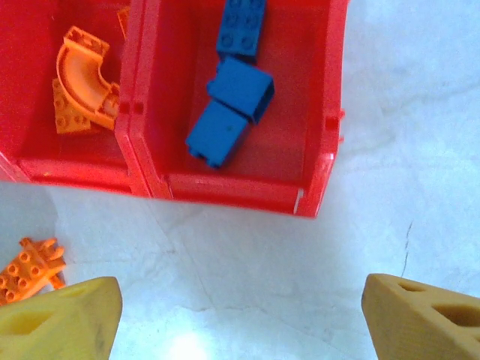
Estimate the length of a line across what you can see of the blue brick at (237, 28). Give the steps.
True size ≈ 3.2 cm
Opposite edges: (220, 25), (260, 33)
Apparent size = √((260 - 220)² + (33 - 25)²) = 41 px
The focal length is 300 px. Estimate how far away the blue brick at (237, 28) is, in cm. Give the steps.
Depth = focal length × true size / apparent size = 300 × 3.2 / 41 = 23.4 cm
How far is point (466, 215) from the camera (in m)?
0.218
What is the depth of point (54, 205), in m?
0.272
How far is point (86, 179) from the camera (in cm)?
22.6
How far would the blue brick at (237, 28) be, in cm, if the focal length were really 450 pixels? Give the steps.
Depth = focal length × true size / apparent size = 450 × 3.2 / 41 = 35.1 cm
